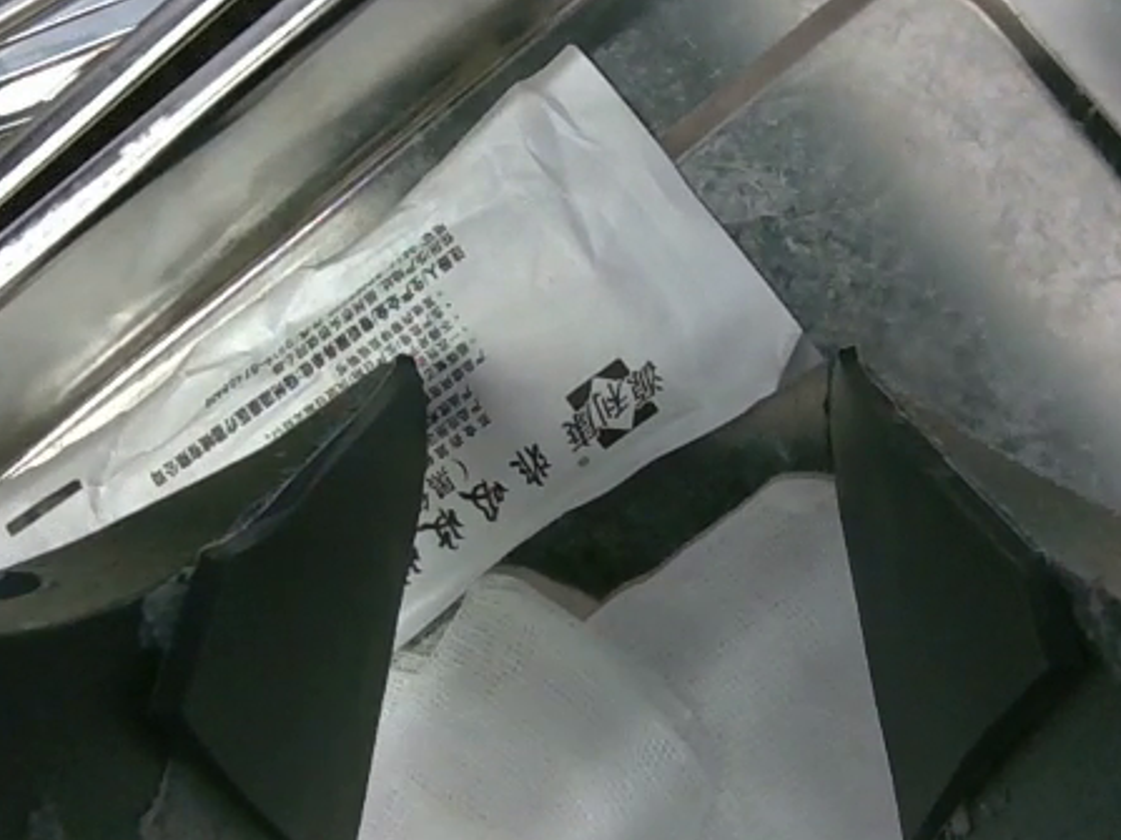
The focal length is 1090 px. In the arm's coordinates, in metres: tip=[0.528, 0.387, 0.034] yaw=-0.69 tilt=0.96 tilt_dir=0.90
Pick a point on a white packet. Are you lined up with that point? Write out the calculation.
White packet: pixel (575, 302)
Spot straight below the gripper: (627, 383)
Offset right in the image ≈ -0.007 m
Offset up in the image ≈ 0.012 m
Image right, in the arm's axes = (cos(yaw), sin(yaw)) = (cos(-0.69), sin(-0.69)) = (0.771, -0.637)
Image up, in the arm's axes = (-sin(yaw), cos(yaw)) = (0.637, 0.771)
Move = offset right * image right + offset up * image up = -0.007 * (0.771, -0.637) + 0.012 * (0.637, 0.771) = (0.002, 0.014) m
Target = tip + move = (0.528, 0.387) + (0.002, 0.014) = (0.530, 0.401) m
Length of the move = sqrt(0.002^2 + 0.014^2) = 0.014 m
Lined up (within 0.02 m)? 0.014 < 0.02, so yes
